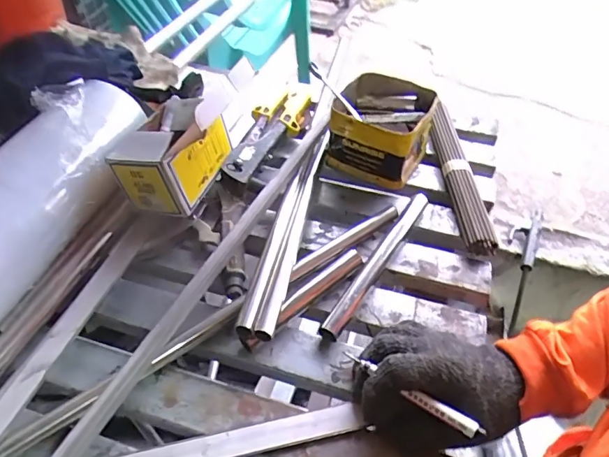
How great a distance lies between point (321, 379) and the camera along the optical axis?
0.449 meters

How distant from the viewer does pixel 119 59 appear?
26.18 inches

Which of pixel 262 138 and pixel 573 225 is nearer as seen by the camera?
pixel 262 138

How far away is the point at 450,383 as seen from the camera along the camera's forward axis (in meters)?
0.381

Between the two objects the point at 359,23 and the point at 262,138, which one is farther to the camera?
the point at 359,23

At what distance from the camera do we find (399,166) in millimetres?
593

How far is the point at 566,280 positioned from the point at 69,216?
1174mm

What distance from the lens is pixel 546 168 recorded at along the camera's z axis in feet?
5.316

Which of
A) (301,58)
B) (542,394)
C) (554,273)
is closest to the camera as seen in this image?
(542,394)

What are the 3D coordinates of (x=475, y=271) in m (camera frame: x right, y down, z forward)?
(0.196, 0.049, 0.537)

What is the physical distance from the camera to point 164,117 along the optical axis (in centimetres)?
57.6

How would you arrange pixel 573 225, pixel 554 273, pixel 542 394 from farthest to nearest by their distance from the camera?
pixel 573 225
pixel 554 273
pixel 542 394

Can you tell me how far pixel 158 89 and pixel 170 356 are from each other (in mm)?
420

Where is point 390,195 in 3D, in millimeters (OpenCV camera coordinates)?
(115, -44, 626)

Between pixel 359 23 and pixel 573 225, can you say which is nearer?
pixel 573 225

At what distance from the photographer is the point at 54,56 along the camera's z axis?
575 millimetres

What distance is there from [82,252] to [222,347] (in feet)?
0.632

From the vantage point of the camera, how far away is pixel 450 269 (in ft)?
1.766

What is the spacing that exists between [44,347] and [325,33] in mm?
2193

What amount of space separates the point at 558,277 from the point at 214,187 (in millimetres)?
1003

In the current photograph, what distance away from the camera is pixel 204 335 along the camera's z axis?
1.512 ft

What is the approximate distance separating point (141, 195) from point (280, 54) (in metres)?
1.184

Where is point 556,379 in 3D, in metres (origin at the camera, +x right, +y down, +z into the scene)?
(0.206, 0.124, 0.382)
